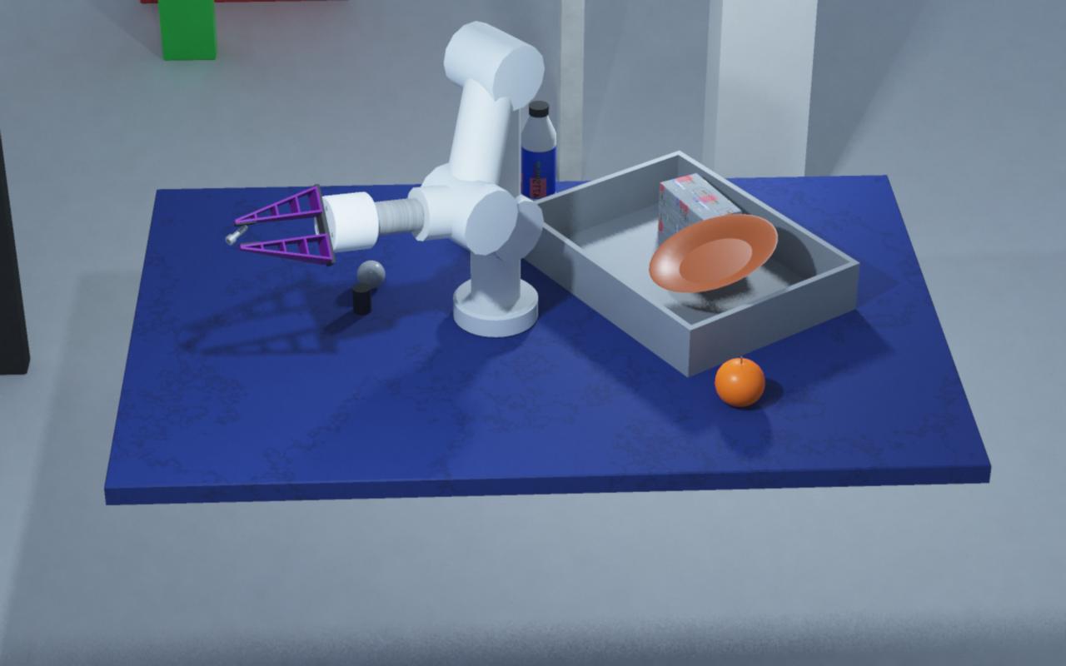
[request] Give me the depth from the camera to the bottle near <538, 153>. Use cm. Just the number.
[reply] 350
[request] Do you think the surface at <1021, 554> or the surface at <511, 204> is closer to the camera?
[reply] surface at <511, 204>
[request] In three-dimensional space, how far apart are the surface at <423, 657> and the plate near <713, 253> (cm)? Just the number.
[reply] 85
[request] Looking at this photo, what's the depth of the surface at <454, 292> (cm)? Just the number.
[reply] 335
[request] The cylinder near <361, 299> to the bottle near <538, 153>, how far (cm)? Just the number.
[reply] 40
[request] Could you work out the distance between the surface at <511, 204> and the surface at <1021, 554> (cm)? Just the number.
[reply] 134
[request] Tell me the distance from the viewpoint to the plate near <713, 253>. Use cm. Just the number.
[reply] 330
